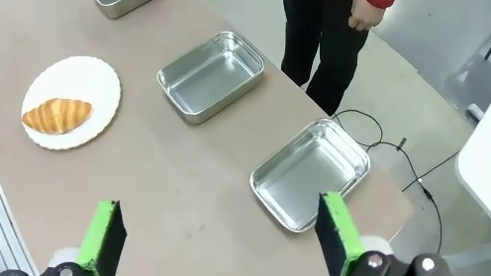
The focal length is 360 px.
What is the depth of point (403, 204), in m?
0.544
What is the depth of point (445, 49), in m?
1.748
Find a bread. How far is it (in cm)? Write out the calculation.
Position in the image: (57, 116)
Endpoints: (56, 98), (56, 134)
Apparent span = 134 - 98 = 36 px
True span ~ 7.0 cm
Distance from the camera = focal length * true span / apparent span = 360 * 7.0 / 36 = 70.0 cm
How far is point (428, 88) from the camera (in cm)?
163.8
